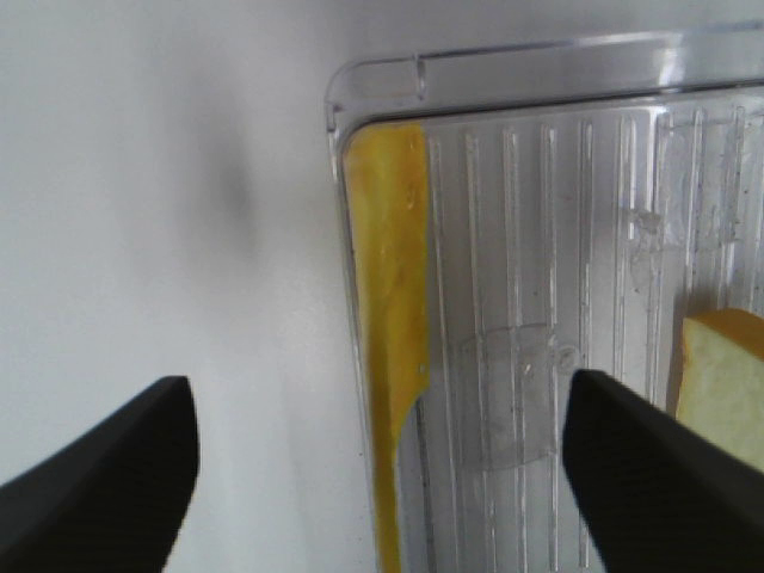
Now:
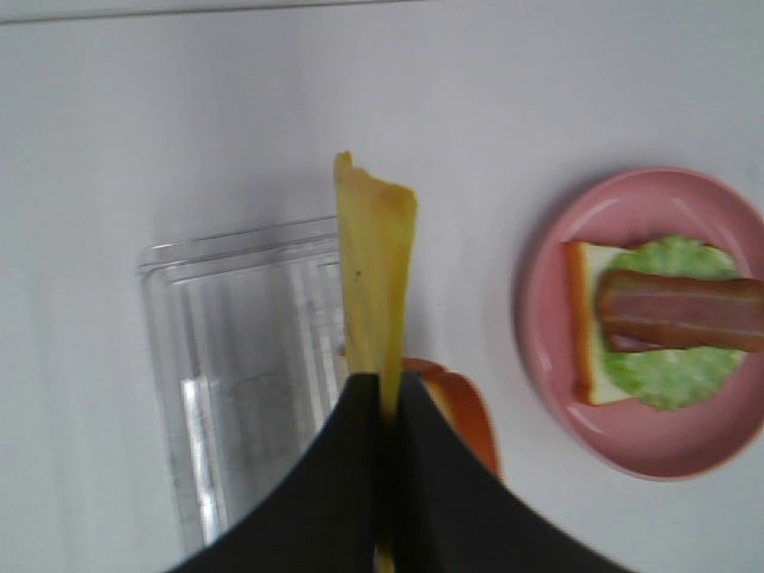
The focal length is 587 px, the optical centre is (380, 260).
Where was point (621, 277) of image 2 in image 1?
out of view
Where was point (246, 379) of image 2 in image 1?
[496, 329]
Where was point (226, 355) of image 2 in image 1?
[466, 283]
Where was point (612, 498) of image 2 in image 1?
out of view
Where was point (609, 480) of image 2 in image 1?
out of view
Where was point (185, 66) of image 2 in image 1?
out of view
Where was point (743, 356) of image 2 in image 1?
out of view
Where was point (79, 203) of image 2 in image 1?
out of view
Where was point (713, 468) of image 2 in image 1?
out of view
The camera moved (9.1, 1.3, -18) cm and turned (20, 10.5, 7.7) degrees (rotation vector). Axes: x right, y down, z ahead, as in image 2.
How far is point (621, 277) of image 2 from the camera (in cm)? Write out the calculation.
Same point in image 1: out of view, so can't triangulate
Depth: about 38.5 cm
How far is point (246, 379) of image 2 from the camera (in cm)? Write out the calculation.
Same point in image 1: (496, 329)
Lens distortion: small
With the camera's turn undone = (496, 329) rotated by (-20, -10.5, -7.7) degrees = (416, 540)
Parallax in x = 416 - 246 = 170 px
Pixels from centre = 416 - 380 = 36 px
Depth = (focal length * move right - pixels from centre * move ahead) / parallax = (587 * 9.1 - 36 * (-18)) / 170 = (5341.7 - (-648)) / 170 = 5989.7 / 170 = 35.2 cm
